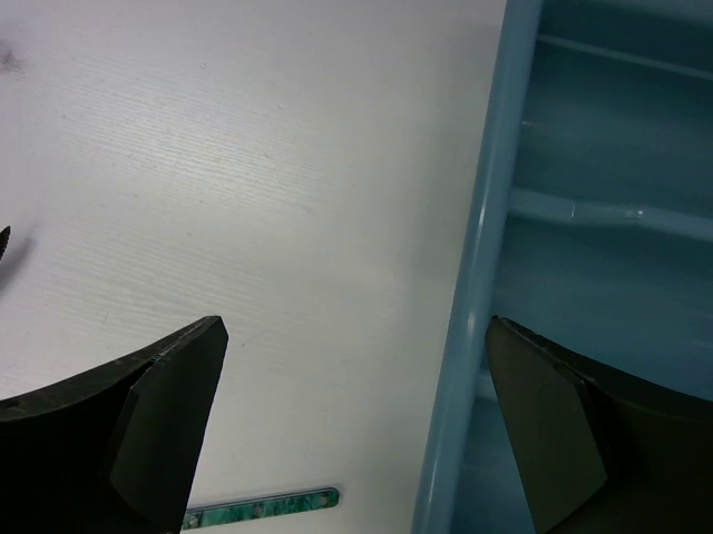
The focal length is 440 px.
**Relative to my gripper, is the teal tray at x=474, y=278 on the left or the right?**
Right

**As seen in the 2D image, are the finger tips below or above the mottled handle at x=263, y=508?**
Above

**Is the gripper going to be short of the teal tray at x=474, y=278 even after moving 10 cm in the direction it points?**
No

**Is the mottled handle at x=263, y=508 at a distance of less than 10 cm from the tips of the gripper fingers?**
No

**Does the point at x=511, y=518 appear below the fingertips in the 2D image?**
Yes

